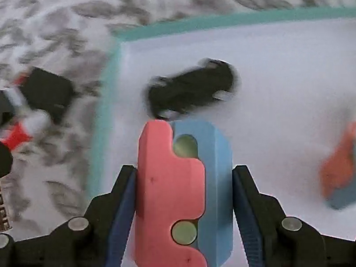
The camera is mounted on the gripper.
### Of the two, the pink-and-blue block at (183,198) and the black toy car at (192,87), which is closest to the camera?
pink-and-blue block

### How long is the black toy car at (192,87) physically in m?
0.075

